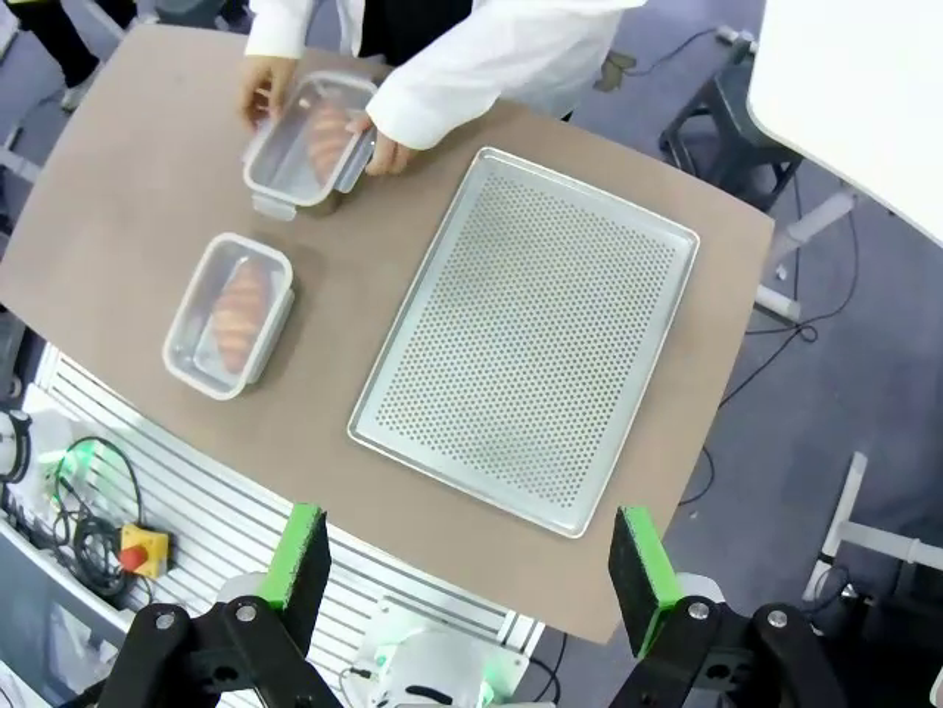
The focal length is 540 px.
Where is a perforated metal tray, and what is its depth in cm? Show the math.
Pixel: (531, 341)
Endpoints: (460, 490), (596, 189)
Apparent size = √((596 - 460)² + (490 - 189)²) = 330 px
Real size ≈ 40.9 cm
Distance = focal length × real size / apparent size = 540 × 40.9 / 330 = 66.9 cm
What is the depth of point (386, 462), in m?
0.631
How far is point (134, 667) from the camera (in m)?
0.070
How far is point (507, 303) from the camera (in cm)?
64.3
